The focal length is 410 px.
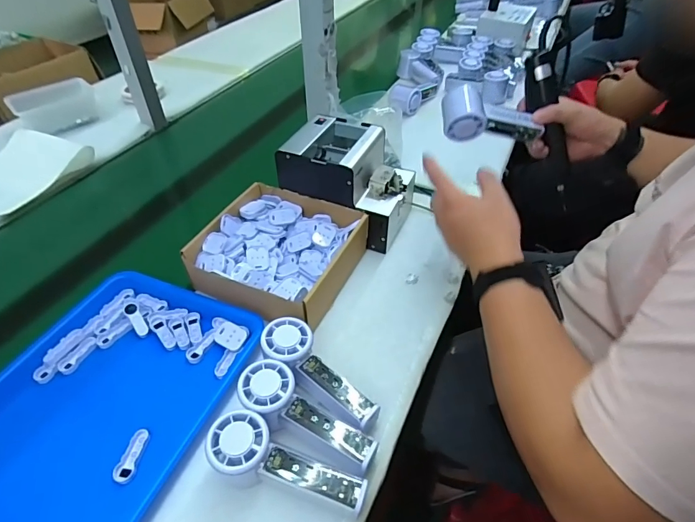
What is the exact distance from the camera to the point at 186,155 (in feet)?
3.454

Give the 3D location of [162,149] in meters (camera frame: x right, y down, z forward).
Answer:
(-0.449, -0.270, 0.986)

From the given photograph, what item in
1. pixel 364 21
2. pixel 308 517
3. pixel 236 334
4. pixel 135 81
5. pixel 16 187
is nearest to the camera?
pixel 308 517

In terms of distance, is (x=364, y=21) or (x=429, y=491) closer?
(x=429, y=491)

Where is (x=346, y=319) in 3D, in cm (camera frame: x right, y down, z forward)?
(-0.2, 7.8, 54.6)

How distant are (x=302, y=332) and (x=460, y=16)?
149.9cm

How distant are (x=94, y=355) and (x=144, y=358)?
0.062 metres

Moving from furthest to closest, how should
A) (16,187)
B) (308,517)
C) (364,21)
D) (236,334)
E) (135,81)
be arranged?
(364,21) → (135,81) → (16,187) → (236,334) → (308,517)

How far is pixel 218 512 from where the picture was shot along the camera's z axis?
1.289 ft

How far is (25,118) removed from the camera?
33.99 inches

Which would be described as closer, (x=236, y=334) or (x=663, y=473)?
(x=663, y=473)

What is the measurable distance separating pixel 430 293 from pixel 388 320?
0.081 m

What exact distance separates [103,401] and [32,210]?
45.4cm

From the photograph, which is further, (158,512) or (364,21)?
(364,21)

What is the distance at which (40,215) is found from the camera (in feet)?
2.483

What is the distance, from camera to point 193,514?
0.392 m

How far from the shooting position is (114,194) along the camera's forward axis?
0.904 metres

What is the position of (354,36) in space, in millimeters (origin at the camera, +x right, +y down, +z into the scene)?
(38, -1348, 2489)

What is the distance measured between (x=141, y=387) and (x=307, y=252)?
278 mm

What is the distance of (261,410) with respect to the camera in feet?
1.335

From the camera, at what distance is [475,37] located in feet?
3.964

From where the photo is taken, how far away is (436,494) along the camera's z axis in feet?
2.954

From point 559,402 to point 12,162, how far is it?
3.230 feet
